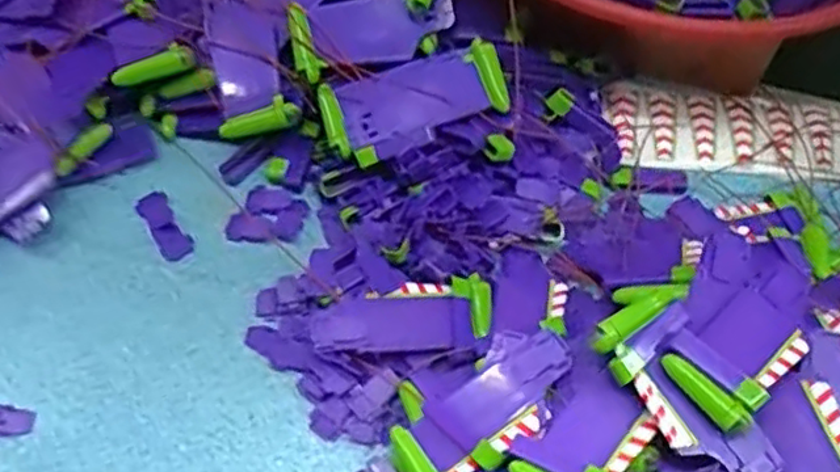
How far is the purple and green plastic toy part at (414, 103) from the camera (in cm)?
41.8
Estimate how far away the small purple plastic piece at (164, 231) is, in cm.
42.5
